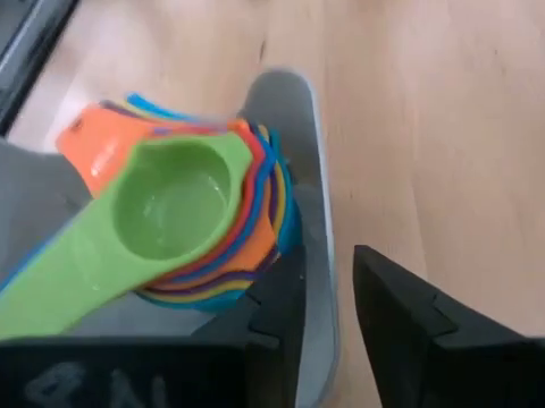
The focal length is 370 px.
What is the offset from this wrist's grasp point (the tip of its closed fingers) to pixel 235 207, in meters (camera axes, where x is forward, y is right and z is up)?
(0.013, -0.030, 0.017)

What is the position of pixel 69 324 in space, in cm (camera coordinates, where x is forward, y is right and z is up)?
(12.1, -6.4, -3.8)

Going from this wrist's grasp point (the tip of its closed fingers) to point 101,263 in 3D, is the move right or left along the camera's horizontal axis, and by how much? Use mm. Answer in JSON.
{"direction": "left", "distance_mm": 74}

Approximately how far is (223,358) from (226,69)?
0.293 metres

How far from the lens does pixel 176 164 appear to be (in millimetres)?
139

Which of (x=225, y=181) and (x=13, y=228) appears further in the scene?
(x=13, y=228)

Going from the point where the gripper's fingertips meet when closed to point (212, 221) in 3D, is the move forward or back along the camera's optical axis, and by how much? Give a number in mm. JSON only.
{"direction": "forward", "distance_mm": 20}

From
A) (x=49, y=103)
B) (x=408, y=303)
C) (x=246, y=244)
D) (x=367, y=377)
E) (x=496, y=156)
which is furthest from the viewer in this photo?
(x=49, y=103)

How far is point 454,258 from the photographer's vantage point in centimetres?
16.7

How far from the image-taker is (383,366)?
81mm

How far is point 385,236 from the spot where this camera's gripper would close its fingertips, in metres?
0.087

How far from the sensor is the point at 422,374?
0.062 meters

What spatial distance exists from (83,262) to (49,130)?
0.801 ft

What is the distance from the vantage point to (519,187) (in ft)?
0.583

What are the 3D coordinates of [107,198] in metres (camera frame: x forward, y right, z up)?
(0.133, -0.057, 0.002)

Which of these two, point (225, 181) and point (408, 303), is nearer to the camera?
point (408, 303)

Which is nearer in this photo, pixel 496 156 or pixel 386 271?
pixel 386 271

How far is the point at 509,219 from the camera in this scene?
171mm

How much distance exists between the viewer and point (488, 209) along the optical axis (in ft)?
0.579

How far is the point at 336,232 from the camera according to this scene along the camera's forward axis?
194mm

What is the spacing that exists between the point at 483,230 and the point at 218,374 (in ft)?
0.570

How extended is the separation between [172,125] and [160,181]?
2.6cm

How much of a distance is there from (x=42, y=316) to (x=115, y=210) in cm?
4.1

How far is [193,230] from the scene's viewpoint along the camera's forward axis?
5.11 inches

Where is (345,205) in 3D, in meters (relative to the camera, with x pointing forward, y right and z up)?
(0.201, 0.041, -0.001)

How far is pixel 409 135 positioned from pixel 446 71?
0.059m

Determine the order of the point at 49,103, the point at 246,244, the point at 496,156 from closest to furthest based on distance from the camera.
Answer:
the point at 246,244, the point at 496,156, the point at 49,103
